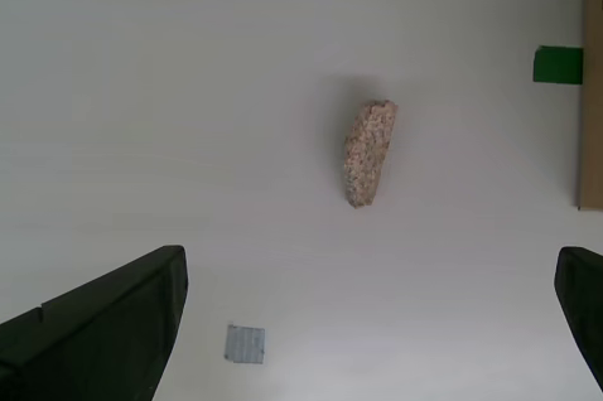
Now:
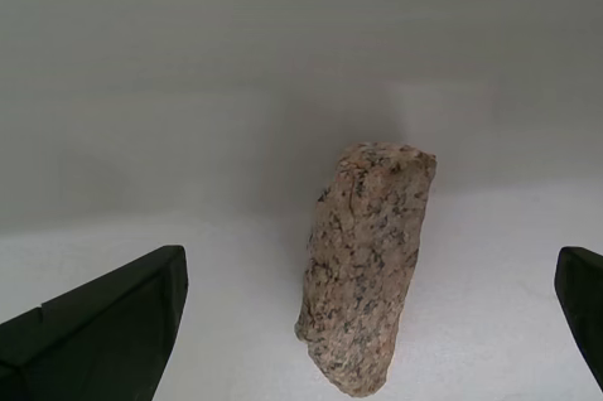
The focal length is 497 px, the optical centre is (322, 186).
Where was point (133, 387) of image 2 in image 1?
on the gripper
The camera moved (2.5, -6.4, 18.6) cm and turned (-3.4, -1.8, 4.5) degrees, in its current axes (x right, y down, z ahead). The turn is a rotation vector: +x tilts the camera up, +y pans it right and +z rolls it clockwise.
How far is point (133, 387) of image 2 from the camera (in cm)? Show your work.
Same point in image 1: it moves with the camera, so can't triangulate
Estimated depth ≈ 8.3 cm
